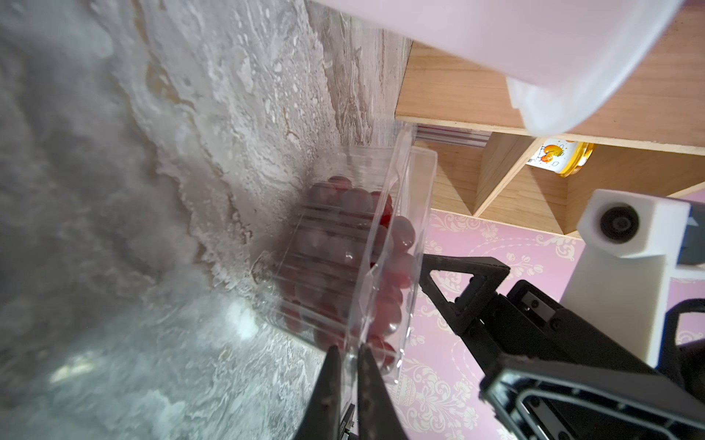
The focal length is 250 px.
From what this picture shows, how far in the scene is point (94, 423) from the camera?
67mm

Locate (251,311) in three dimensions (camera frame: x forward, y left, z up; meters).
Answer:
(0.127, 0.050, -0.046)

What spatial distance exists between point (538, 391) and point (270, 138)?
0.488ft

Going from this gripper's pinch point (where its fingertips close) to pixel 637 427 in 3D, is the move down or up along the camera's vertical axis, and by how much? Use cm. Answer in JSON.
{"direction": "down", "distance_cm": 2.7}

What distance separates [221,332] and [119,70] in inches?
3.73

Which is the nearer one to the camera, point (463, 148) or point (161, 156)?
point (161, 156)

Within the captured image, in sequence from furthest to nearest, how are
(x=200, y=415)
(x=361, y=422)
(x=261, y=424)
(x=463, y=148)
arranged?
(x=463, y=148) → (x=261, y=424) → (x=200, y=415) → (x=361, y=422)

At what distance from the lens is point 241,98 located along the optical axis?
93 millimetres

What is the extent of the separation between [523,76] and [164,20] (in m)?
0.102

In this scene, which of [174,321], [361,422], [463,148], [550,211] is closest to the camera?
[361,422]

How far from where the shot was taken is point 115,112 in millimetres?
58

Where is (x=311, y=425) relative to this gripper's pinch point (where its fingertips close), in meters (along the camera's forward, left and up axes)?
(-0.035, 0.009, 0.003)

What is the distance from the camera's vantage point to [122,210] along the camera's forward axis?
0.064 meters

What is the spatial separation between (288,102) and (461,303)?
19.6cm

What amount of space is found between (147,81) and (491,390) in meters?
0.150

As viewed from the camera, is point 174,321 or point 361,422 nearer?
point 361,422

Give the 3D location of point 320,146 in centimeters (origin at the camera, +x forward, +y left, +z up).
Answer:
(16.5, 1.9, 4.3)

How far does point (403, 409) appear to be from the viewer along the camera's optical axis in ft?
2.395

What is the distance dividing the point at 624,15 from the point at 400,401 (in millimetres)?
889

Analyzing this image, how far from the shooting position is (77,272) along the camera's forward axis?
5.8 cm

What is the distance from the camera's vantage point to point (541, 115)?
0.076 metres

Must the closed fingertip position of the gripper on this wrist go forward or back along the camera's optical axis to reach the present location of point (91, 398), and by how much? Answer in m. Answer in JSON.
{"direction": "back", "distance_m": 0.030}

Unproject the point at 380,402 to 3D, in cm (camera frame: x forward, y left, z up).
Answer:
(6.6, -0.8, -4.7)

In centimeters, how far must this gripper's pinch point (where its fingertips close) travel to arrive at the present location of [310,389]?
19.9

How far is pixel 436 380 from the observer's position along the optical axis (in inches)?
28.53

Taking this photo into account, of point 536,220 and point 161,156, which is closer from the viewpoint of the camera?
point 161,156

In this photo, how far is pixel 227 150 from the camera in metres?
0.092
